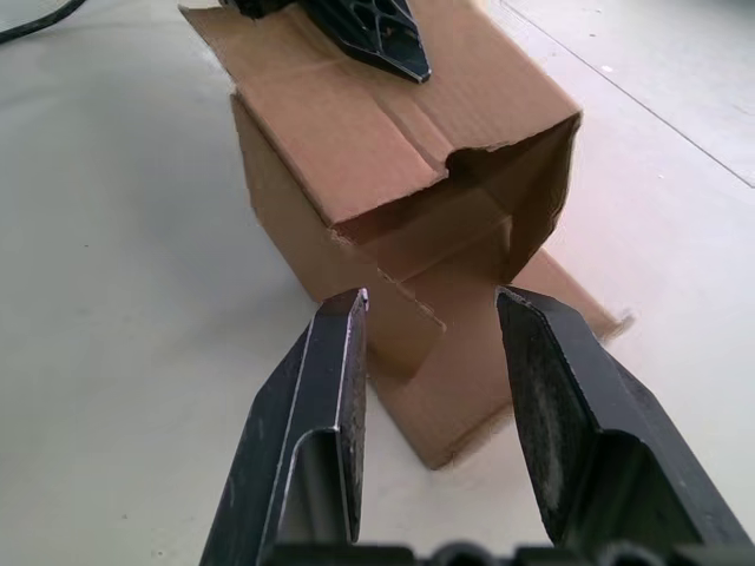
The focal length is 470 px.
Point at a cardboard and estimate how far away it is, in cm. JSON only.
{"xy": [389, 182], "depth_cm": 13.4}
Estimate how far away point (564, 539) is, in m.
0.068
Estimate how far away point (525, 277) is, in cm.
20.1
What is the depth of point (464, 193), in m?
0.213
